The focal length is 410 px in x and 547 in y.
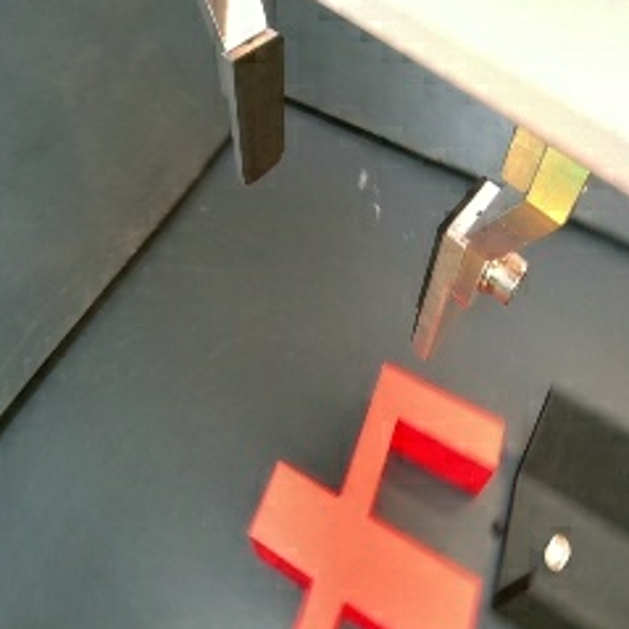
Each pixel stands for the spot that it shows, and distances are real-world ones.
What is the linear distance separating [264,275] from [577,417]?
20.3 centimetres

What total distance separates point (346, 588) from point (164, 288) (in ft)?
0.643

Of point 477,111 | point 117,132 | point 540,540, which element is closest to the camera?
point 540,540

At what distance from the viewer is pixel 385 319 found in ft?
0.928

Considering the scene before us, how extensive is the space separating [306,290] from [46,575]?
0.194m

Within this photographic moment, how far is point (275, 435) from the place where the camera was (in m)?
0.244

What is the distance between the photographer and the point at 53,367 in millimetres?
263

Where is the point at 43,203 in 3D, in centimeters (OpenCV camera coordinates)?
(-17.2, -5.3, 25.8)

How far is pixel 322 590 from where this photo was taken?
0.588 ft

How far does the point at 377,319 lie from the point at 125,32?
9.57 inches

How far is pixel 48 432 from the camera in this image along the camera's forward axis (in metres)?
0.243

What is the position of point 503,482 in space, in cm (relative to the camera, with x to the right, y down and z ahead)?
(10.7, 7.2, 23.2)

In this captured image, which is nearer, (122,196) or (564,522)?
(564,522)

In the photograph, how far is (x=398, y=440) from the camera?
23.1 cm

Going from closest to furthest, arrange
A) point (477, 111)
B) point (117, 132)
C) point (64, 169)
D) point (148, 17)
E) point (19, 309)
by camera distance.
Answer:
point (19, 309) → point (64, 169) → point (117, 132) → point (148, 17) → point (477, 111)

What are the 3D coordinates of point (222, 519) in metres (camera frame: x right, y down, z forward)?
(-0.050, 0.083, 0.221)

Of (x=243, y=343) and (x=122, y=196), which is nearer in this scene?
(x=243, y=343)

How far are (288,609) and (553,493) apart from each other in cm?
14.9

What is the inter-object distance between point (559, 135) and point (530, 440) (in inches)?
7.67

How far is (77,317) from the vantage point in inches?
10.56

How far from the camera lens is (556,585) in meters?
0.164

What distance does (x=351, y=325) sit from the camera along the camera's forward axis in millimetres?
281

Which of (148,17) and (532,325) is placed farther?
(148,17)
